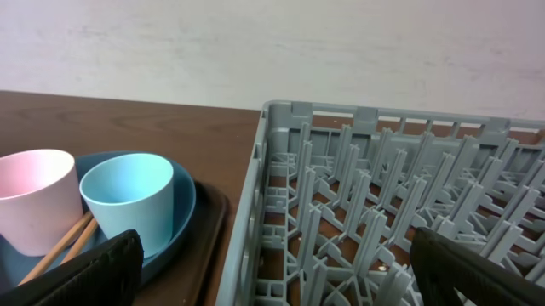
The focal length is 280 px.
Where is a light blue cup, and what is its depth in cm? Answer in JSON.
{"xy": [125, 186], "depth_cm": 27.8}
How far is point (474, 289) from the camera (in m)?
0.07
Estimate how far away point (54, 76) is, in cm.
61.4
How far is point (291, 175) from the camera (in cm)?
39.2
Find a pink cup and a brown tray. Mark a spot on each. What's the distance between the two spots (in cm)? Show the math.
Pink cup: at (40, 200), depth ≈ 22.7 cm
Brown tray: at (173, 289), depth ≈ 24.5 cm
Offset in the image plane ≈ 13.3 cm
Depth offset = 24.5 − 22.7 = 1.8 cm
Total distance = √(offset in the image plane² + depth offset²) = √(13.3² + 1.8²) = 13.4 cm
